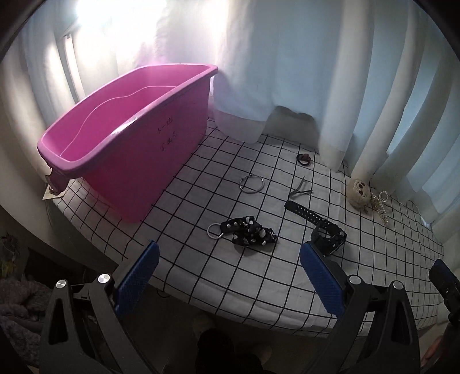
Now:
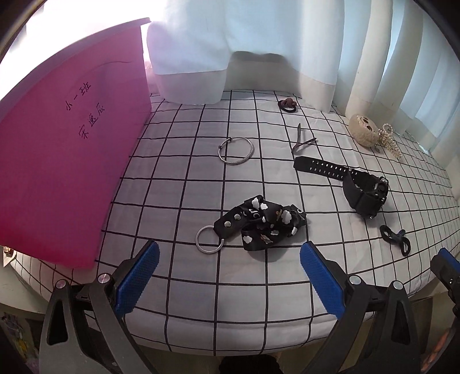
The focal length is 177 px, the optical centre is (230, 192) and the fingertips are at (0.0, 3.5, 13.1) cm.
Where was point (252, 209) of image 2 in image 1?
[245, 222]
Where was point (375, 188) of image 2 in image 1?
[333, 236]
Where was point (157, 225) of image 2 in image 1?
[188, 213]
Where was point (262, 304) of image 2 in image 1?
[229, 277]
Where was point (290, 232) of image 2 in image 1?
[261, 243]
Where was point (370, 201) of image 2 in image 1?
[323, 243]
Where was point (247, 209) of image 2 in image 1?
[242, 222]
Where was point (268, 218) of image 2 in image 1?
[251, 230]
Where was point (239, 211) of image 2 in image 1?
[237, 221]
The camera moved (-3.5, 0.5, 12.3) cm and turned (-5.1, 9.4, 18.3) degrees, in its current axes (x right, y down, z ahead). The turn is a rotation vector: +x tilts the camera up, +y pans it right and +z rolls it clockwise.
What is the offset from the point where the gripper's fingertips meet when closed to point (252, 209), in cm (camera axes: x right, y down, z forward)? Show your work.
In image 1: (245, 222)
Lens distortion: small
With the camera's turn undone = (245, 222) rotated by (5.1, -9.4, -18.3) degrees = (222, 205)
Disparity in x = 222 - 252 = -30 px
Pixels from centre = 222 - 230 = -8 px
Depth = (focal length * move right - pixels from centre * move ahead) / disparity = (177 * (-3.5) - (-8) * 12.3) / (-30) = (-619.5 - (-98.4)) / (-30) = -521.1 / (-30) = 17.4 cm
Right of the camera = (x - centre x) * depth / focal length = (252 - 230) * 17.4 / 177 = 2.2 cm
Down from the camera = (y - centre y) * depth / focal length = (209 - 192) * 17.4 / 177 = 1.7 cm
From the fingertips = (right, down, depth) - fingertips = (2.2, 1.7, 17.4) - (0.0, 3.5, 13.1) = (2.2, -1.8, 4.3) cm
Would closing now pinch that exact spot? no
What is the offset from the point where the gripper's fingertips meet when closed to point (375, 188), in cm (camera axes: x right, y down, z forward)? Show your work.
In image 1: (333, 236)
Lens distortion: too large to triangulate
Depth by eye: about 16.0 cm
Right of the camera: about 17.6 cm
Down from the camera: about -0.5 cm
From the fingertips = (right, down, depth) - fingertips = (17.6, -0.5, 16.0) - (0.0, 3.5, 13.1) = (17.6, -4.0, 2.9) cm
Would closing now pinch that exact spot? no
